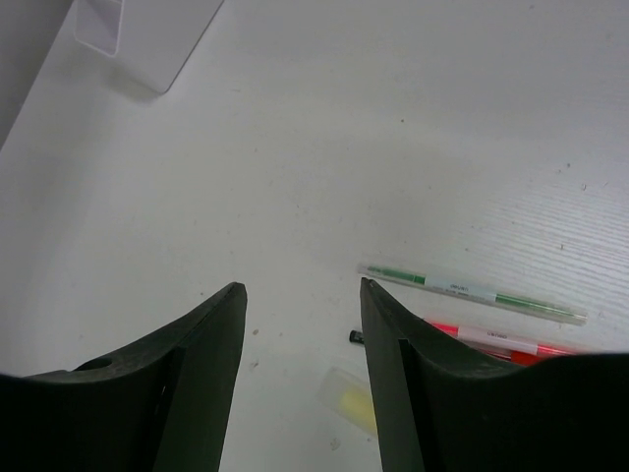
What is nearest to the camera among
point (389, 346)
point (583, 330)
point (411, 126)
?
point (389, 346)

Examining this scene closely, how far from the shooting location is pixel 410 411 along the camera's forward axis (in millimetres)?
69

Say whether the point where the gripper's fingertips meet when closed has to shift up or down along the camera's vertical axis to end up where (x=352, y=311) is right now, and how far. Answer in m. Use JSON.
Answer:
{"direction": "down", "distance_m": 0.037}

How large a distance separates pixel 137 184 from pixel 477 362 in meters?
0.444

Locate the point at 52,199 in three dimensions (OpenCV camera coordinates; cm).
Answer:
(-34.2, -5.1, 49.7)

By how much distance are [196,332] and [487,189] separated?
10.02 inches

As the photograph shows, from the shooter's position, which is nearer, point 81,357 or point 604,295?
point 604,295

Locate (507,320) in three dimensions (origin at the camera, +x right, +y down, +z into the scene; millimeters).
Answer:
(129, 55, 259)

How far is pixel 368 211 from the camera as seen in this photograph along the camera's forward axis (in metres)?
0.319

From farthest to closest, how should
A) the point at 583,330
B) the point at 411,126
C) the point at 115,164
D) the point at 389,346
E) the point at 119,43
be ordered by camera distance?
the point at 115,164, the point at 119,43, the point at 411,126, the point at 583,330, the point at 389,346

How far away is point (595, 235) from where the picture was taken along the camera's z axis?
9.90 inches

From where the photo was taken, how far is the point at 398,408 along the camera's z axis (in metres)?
0.079

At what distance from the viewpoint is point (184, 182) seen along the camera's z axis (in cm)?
41.0

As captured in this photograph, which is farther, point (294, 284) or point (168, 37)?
point (168, 37)

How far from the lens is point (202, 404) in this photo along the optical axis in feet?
0.298

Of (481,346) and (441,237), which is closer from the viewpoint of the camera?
(481,346)

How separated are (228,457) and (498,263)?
261mm

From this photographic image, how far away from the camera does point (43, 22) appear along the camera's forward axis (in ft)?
1.964

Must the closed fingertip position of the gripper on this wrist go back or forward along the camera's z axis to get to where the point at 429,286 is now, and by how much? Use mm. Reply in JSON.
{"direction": "forward", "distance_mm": 133}

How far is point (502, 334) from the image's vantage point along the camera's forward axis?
0.843ft

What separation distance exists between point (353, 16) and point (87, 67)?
0.395 metres

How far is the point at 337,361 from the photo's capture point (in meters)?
0.299

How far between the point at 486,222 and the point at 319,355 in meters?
0.160

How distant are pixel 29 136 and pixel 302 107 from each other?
1.449ft

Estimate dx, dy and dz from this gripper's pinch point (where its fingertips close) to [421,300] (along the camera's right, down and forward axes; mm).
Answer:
(82, 26, 136)

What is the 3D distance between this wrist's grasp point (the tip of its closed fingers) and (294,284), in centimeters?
18.2

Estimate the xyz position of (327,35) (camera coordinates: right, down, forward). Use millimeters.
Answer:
(11, -201, 382)
